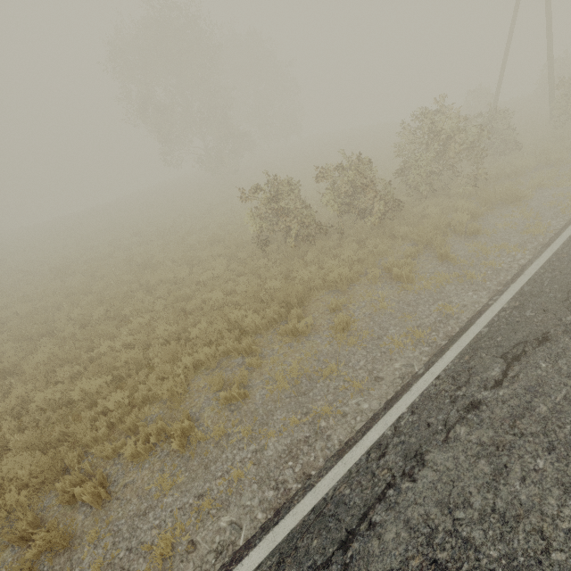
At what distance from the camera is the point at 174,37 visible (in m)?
23.5

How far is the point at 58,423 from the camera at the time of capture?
19.3ft

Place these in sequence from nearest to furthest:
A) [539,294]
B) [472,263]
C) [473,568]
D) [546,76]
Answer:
1. [473,568]
2. [539,294]
3. [472,263]
4. [546,76]

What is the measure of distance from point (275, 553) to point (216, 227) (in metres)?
13.9

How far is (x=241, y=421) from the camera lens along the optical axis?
5.16 m

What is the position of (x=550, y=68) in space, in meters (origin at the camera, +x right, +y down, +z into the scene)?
(15.06, -12.33, 16.20)

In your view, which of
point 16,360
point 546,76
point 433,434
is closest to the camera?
point 433,434

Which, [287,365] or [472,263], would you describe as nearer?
[287,365]

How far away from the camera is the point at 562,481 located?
10.5ft

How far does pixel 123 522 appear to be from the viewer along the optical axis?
420cm

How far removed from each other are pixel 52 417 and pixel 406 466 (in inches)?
280

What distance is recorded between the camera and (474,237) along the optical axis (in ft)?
28.1

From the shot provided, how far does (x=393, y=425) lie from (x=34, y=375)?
29.5 feet

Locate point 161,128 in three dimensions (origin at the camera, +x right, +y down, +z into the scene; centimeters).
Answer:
(-1061, -1352, 2452)

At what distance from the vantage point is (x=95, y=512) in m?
4.42

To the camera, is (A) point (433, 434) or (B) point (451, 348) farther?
(B) point (451, 348)

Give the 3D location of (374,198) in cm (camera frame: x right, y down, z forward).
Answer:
(304, -298, 979)

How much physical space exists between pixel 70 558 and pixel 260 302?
614cm

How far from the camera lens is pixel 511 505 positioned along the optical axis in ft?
10.3

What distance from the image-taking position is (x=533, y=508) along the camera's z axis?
3068mm

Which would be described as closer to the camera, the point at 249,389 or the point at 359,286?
the point at 249,389
